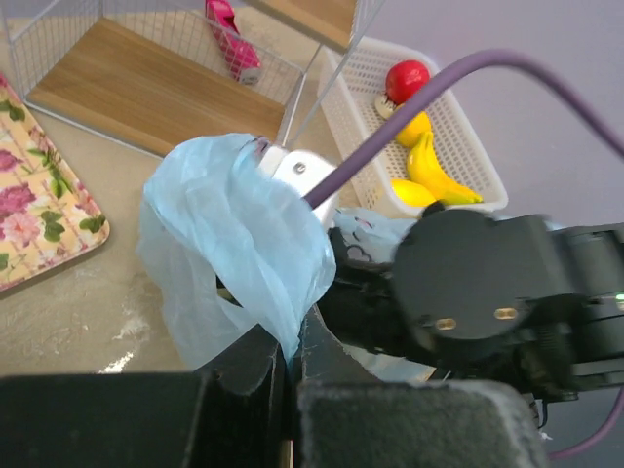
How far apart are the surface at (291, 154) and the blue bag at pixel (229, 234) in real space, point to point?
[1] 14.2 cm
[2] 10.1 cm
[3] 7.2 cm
2
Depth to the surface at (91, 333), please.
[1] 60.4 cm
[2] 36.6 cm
2
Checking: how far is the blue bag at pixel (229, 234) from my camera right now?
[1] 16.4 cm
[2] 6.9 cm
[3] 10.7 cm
3
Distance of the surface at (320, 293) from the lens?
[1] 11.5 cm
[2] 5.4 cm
1
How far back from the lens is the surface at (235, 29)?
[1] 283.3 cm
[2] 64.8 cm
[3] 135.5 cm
2
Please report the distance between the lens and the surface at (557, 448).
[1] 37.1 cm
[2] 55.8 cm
2
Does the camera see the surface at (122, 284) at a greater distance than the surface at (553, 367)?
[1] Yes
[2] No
1
